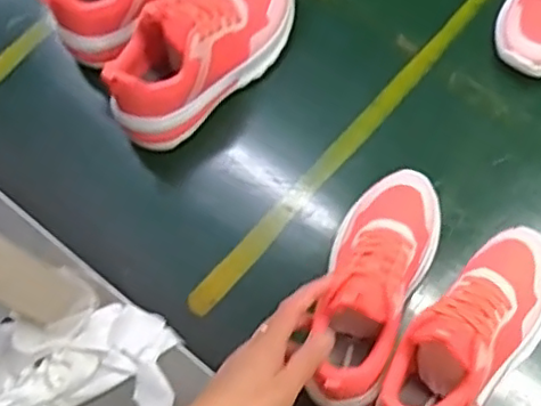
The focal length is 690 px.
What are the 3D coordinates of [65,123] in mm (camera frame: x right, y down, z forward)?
(-207, -78, 771)

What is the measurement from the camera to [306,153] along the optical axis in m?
0.766

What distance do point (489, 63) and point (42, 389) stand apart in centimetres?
54.3

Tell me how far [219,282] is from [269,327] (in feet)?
0.504

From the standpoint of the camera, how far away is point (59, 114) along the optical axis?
2.546ft

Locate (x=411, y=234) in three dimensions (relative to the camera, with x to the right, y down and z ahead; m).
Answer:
(0.128, 0.028, 0.606)

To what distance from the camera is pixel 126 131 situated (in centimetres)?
74.0

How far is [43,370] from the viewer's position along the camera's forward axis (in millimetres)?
627

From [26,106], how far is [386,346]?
0.470 metres

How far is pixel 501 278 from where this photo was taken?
0.577 meters

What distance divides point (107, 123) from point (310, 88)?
215 mm

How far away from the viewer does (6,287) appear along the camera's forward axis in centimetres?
54.7

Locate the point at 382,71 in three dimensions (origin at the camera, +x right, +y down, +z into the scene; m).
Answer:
(0.126, -0.142, 0.771)

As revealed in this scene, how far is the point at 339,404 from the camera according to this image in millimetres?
570

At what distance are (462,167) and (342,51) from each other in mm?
185

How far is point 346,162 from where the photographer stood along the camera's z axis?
2.358ft

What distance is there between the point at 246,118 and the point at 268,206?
11.9 cm

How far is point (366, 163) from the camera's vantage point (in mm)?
718
